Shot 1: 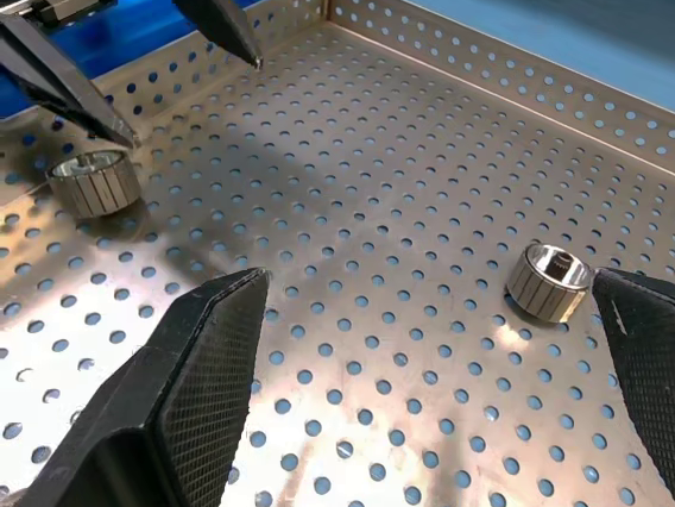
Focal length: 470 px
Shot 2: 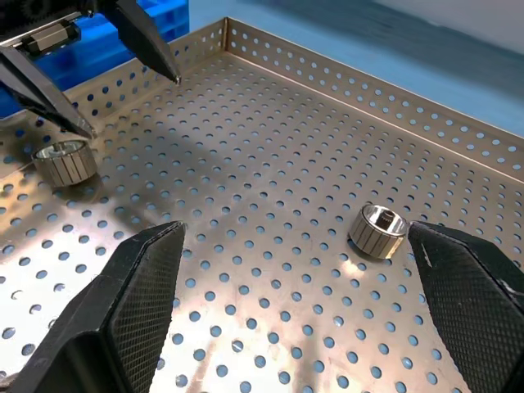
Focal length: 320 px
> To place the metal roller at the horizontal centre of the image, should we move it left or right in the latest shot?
left
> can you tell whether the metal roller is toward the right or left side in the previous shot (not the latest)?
right
